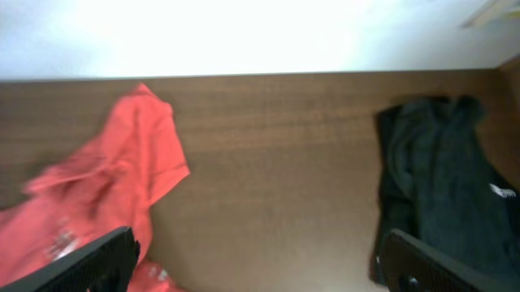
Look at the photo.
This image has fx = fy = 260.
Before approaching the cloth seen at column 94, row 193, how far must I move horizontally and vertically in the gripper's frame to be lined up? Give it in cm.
Left: 24.1 cm, down: 15.3 cm.
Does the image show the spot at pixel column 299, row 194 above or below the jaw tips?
Above.
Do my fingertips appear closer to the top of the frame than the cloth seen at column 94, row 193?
No.
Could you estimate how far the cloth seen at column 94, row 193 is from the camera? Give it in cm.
38.4 cm.
